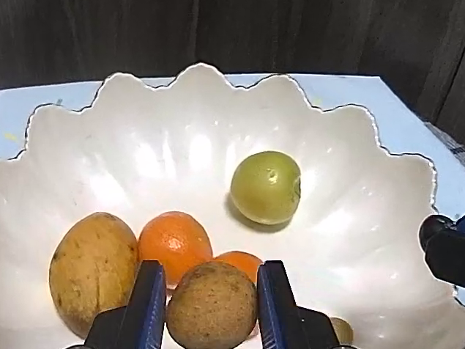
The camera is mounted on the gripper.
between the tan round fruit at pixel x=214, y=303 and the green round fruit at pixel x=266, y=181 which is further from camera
the green round fruit
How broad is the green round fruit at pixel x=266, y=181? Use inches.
about 1.8 inches
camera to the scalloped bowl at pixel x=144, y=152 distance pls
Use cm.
about 32.1 centimetres
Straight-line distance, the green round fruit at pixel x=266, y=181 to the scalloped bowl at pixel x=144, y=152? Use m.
about 0.094 metres
